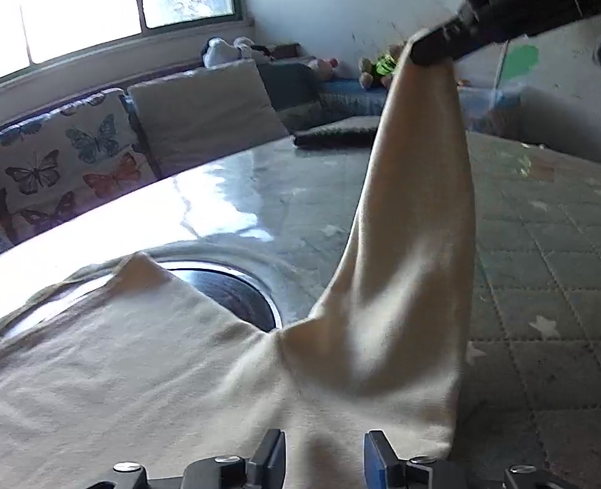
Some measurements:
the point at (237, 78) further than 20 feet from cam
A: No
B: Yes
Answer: A
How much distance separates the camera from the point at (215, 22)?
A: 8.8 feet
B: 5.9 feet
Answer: A
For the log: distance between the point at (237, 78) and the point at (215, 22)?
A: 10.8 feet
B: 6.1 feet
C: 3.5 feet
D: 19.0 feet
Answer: C
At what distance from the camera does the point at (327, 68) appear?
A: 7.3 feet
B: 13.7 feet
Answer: A
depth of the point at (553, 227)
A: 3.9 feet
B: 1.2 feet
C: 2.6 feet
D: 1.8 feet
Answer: B
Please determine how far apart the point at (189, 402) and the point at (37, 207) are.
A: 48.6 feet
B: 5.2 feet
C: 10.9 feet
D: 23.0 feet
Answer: B
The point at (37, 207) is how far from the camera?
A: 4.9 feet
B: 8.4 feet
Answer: A
